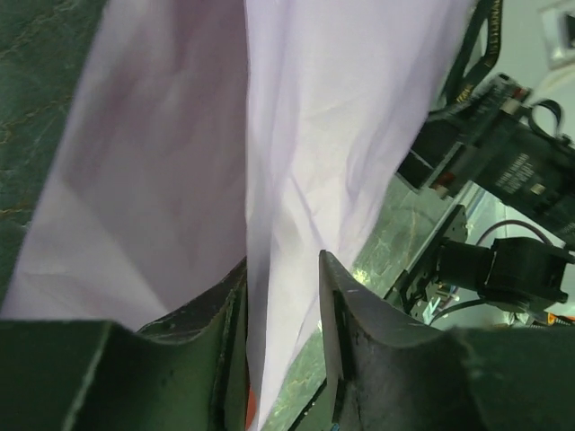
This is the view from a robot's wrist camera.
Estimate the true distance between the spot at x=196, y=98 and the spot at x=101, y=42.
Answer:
0.058m
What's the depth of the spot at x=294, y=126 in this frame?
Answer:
0.268m
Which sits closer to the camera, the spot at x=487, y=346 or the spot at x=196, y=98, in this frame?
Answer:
The spot at x=487, y=346
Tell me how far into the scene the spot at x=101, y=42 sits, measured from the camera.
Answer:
0.180m
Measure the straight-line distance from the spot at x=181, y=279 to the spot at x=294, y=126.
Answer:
0.138m
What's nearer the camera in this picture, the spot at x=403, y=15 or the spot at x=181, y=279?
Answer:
The spot at x=181, y=279
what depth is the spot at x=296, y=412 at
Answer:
0.339m
